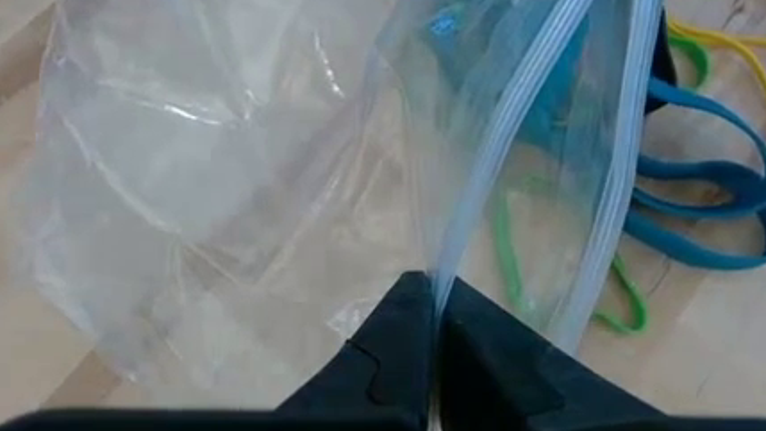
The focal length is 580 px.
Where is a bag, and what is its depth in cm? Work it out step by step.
Location: (343, 52)
Edge pixels: (36, 147), (638, 133)
Span in pixels = √((638 - 36)² + (147 - 133)²) = 602 px
True span ≈ 22.4 cm
Distance = focal length × true span / span in pixels = 580 × 22.4 / 602 = 21.6 cm
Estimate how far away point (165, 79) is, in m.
0.23
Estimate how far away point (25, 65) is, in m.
0.23
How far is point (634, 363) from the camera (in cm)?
20.0
